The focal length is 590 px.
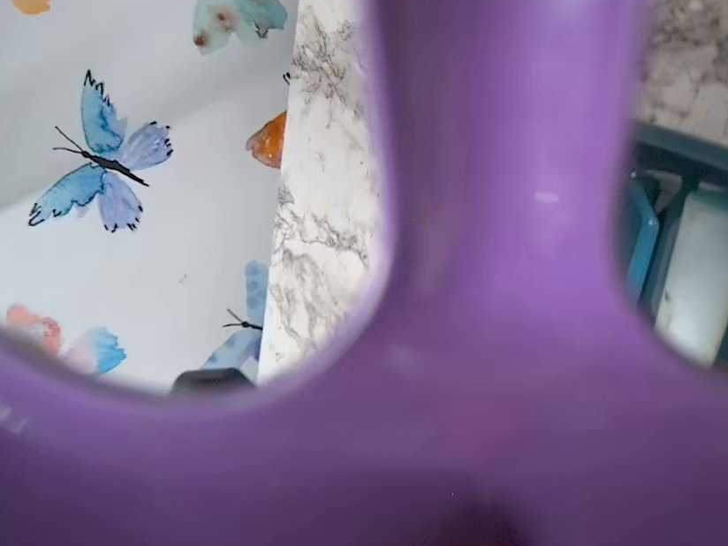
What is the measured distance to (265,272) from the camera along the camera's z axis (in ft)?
2.370

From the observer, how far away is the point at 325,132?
51.4 cm

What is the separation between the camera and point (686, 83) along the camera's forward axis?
226 mm

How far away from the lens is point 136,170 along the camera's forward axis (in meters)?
0.629

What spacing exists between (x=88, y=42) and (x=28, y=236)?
0.174 metres

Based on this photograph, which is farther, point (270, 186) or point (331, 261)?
point (270, 186)

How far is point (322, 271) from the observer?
20.67 inches

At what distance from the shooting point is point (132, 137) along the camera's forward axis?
61.8 centimetres

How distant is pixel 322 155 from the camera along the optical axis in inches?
20.45

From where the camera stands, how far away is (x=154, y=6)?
0.589 m

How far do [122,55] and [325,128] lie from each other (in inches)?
8.53

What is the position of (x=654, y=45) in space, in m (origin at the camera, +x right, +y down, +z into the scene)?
(0.128, -0.094, 0.239)

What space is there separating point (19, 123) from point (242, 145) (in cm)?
19.1

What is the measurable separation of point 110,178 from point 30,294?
0.125 m

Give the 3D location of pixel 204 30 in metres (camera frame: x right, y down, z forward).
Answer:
(-0.150, -0.224, 0.613)

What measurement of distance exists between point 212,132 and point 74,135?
0.120m

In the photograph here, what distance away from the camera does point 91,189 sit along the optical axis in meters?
0.618

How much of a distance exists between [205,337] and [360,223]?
1.046ft

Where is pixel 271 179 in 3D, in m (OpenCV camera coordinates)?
(-0.096, -0.099, 0.691)
